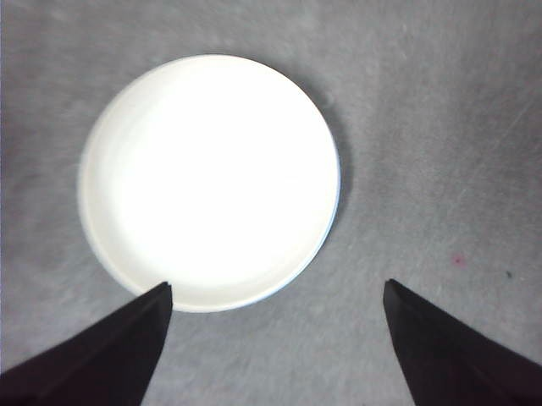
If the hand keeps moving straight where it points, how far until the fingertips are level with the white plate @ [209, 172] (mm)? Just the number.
212

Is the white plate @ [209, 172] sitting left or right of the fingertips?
left

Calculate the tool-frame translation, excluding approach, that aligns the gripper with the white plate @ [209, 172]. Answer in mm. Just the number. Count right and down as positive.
(-59, 24)

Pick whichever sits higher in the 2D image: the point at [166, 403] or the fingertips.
the fingertips

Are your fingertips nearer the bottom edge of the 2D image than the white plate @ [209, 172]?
yes

